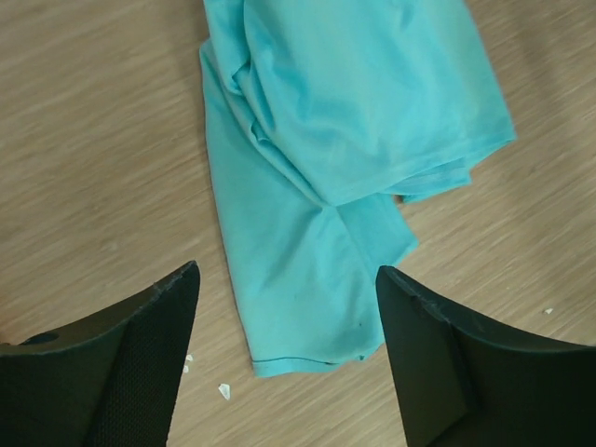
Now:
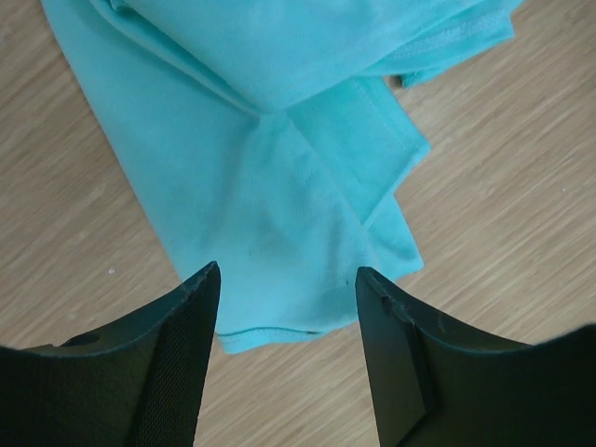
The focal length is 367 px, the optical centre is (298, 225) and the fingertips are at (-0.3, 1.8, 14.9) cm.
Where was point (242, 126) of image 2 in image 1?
[310, 211]
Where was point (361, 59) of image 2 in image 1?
[382, 183]
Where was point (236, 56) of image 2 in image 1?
[319, 172]
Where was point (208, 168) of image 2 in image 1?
[281, 234]
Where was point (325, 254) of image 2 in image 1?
[347, 302]
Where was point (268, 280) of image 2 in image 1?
[303, 319]
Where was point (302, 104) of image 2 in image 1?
[346, 205]
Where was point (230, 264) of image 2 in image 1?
[279, 303]
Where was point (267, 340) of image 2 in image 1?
[292, 368]
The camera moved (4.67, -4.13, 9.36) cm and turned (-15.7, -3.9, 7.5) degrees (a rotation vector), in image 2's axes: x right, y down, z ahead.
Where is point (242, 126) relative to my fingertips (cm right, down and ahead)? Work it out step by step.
Match in image 1: (310, 211)
Lens distortion: small
Without the rotation = (310, 211) rotated by (15.7, 3.9, -7.5) degrees = (328, 103)
Disparity in x = 328 − 242 = 86 px
Pixels from centre = 328 − 298 = 30 px
Depth = (focal length × move right − pixels from centre × move ahead) / disparity = (367 × 4.67 − 30 × 9.36) / 86 = (1713.89 − 280.8) / 86 = 1433.09 / 86 = 16.7 cm
Right of the camera = (x − centre x) × depth / focal length = (242 − 298) × 16.7 / 367 = -2.5 cm
Down from the camera = (y − centre y) × depth / focal length = (126 − 225) × 16.7 / 367 = -4.5 cm
From the fingertips = (right, down, depth) − fingertips = (-2.5, -4.5, 16.7) − (-0.3, 1.8, 14.9) = (-2.2, -6.3, 1.8) cm
Between the fingers? no
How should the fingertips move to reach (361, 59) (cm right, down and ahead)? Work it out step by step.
Match in image 1: (382, 183)
Lens distortion: small
Without the rotation = (382, 183) rotated by (15.7, 3.9, -7.5) degrees = (403, 60)
Disparity in x = 403 − 361 = 42 px
Pixels from centre = 403 − 298 = 105 px
Depth = (focal length × move right − pixels from centre × move ahead) / disparity = (367 × 4.67 − 105 × 9.36) / 42 = (1713.89 − 982.8) / 42 = 731.09 / 42 = 17.4 cm
Right of the camera = (x − centre x) × depth / focal length = (361 − 298) × 17.4 / 367 = 3.0 cm
Down from the camera = (y − centre y) × depth / focal length = (59 − 225) × 17.4 / 367 = -7.9 cm
From the fingertips = (right, down, depth) − fingertips = (3.0, -7.9, 17.4) − (-0.3, 1.8, 14.9) = (3.3, -9.7, 2.5) cm
Between the fingers? no
